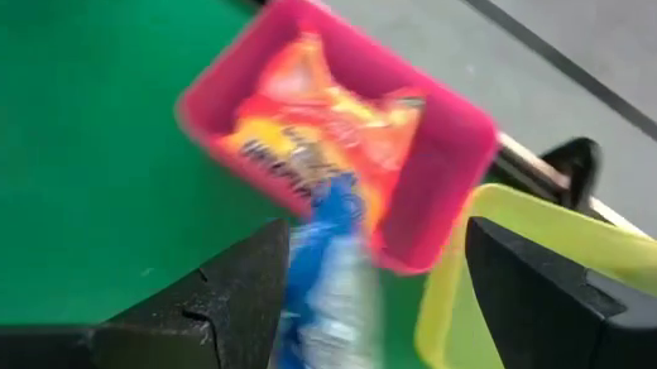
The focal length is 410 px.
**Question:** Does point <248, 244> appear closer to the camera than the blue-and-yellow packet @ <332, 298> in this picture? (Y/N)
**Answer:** Y.

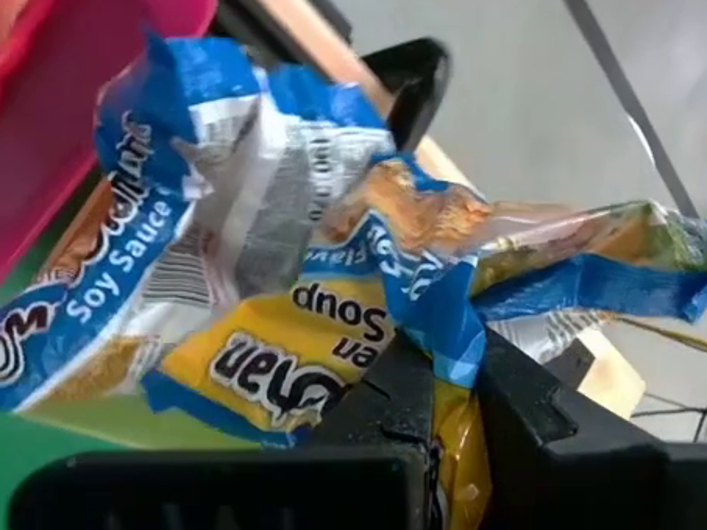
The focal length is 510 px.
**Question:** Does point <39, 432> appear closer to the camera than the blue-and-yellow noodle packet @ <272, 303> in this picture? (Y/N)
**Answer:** N.

